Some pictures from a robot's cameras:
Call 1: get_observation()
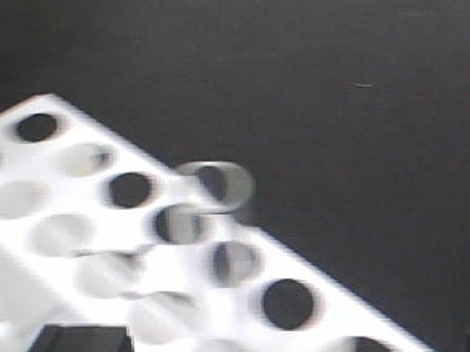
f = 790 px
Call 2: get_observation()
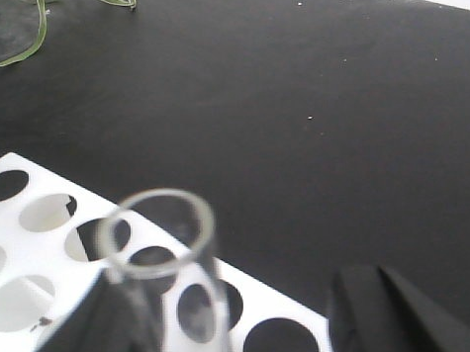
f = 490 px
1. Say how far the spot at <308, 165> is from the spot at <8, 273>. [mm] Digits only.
241
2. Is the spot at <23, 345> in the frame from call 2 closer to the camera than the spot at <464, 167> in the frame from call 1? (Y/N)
Y
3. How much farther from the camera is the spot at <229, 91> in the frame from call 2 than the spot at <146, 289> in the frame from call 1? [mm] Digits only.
177
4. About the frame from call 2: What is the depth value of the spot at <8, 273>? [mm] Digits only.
182
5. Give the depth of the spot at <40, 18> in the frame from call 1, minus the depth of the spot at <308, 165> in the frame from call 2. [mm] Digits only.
230
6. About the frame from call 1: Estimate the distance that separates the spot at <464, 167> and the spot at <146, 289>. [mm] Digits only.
264
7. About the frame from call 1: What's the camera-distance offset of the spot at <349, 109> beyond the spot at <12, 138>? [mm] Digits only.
178
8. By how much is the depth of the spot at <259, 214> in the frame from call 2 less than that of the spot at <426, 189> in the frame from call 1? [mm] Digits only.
126
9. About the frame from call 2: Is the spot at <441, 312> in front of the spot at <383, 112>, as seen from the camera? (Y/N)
Y
